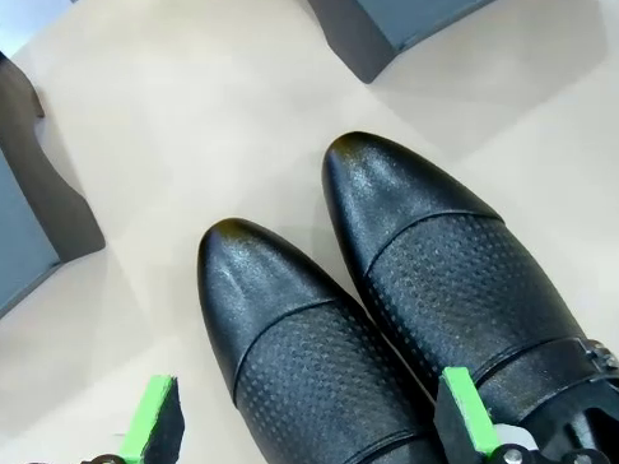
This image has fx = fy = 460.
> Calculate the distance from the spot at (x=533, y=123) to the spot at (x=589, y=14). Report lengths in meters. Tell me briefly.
Straight-line distance, the spot at (x=533, y=123) to the spot at (x=589, y=14): 0.113 m.
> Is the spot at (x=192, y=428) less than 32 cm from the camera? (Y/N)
Y.
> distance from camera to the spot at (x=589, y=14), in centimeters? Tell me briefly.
The estimated depth of the spot at (x=589, y=14) from the camera is 26.8 cm.
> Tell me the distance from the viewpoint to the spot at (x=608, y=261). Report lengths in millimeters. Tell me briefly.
The spot at (x=608, y=261) lies at roughly 240 mm from the camera.
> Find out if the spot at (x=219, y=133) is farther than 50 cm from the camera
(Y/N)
N.
